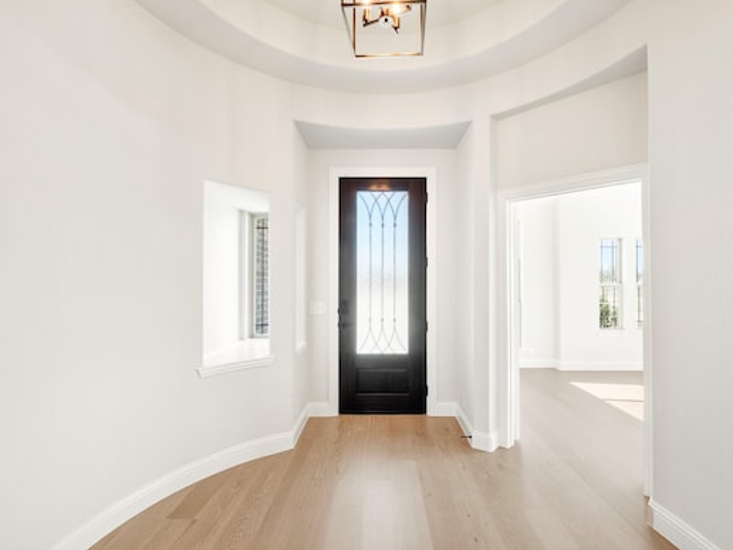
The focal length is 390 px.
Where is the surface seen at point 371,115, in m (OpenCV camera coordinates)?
(0.05, -1.46, 3.55)

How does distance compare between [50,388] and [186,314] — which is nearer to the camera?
[50,388]

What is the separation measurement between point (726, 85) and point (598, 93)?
39.7 inches

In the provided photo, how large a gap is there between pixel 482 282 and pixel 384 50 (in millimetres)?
2118

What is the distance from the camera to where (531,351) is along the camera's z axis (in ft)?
20.5

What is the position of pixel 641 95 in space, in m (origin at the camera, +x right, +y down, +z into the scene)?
(1.74, -1.13, 2.39)

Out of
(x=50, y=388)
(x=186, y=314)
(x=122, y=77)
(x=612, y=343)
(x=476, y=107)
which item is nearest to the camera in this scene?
(x=50, y=388)

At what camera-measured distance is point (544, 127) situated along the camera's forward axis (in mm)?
2942

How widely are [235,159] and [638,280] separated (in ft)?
21.0

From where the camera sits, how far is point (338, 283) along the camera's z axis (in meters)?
4.07

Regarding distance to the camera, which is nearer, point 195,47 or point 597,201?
point 195,47

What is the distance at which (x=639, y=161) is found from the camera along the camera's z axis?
93.1 inches

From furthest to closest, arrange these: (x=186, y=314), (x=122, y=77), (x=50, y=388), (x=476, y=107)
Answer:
(x=476, y=107), (x=186, y=314), (x=122, y=77), (x=50, y=388)

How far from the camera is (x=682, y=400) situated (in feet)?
6.34

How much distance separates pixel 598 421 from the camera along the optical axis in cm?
380

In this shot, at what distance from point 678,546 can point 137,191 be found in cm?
354

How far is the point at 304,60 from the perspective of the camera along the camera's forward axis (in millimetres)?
3016

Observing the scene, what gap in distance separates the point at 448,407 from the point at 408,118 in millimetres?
2887

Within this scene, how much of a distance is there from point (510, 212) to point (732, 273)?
1683mm

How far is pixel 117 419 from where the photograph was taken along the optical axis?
2201mm

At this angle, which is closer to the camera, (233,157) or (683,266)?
(683,266)

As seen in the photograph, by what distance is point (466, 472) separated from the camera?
281cm

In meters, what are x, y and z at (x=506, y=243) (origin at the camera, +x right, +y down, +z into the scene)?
(1.18, -0.26, 3.21)
